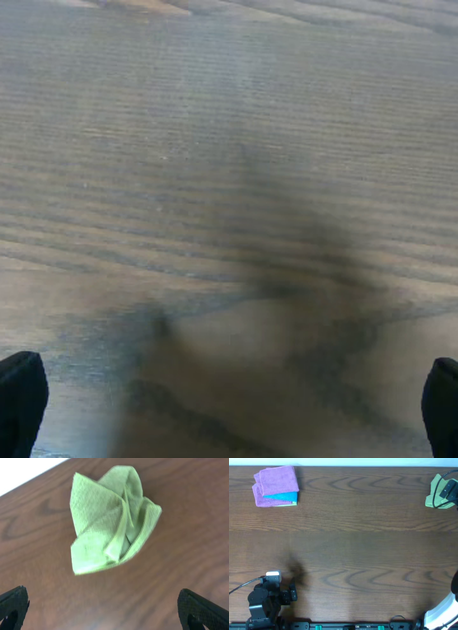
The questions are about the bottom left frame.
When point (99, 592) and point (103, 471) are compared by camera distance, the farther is point (103, 471).
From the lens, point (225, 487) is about 27 cm away.
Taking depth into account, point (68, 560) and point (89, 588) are 6 cm apart.
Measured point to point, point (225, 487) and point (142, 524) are 15 cm apart.
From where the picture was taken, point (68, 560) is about 27 cm away.
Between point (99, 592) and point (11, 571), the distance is 17 cm.
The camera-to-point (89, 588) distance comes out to 25 cm.
